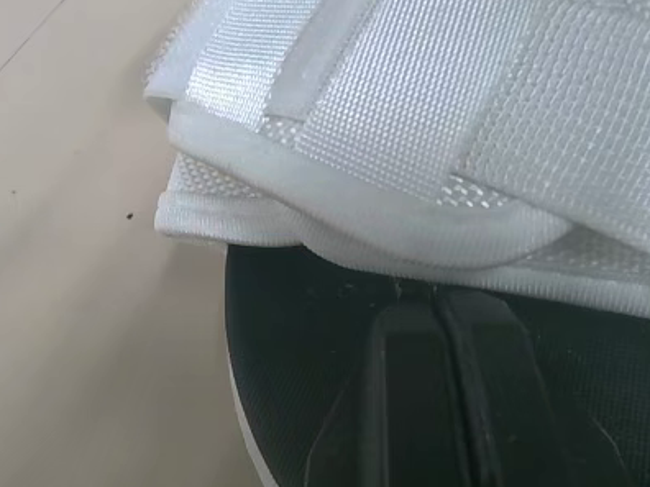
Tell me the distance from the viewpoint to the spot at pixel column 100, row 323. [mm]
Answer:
around 168 mm
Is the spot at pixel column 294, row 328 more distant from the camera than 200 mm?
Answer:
no
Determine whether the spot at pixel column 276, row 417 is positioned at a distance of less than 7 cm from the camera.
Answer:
no
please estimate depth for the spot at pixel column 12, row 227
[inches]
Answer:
around 8.4 in
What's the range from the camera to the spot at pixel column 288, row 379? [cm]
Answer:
around 10.4 cm
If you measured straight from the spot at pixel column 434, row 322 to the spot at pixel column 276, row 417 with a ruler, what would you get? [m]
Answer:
around 0.038 m
